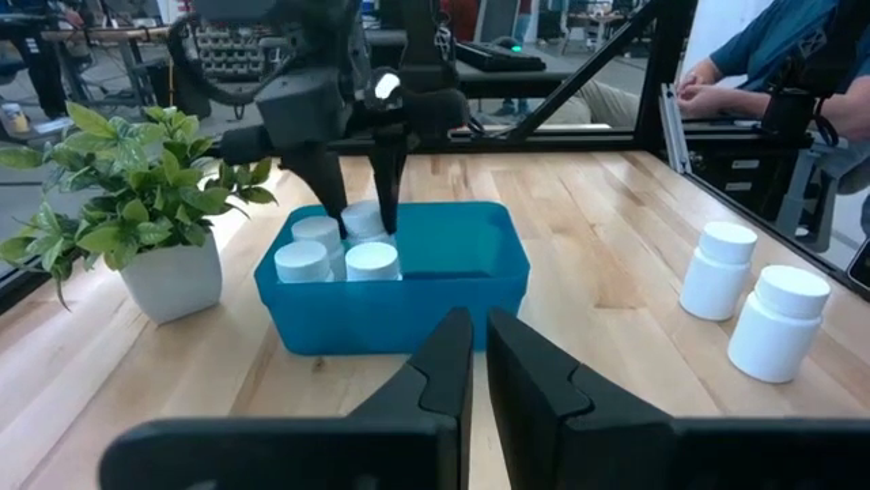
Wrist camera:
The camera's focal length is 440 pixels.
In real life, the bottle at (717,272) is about 77 mm long.
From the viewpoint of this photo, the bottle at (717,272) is 338 mm away.
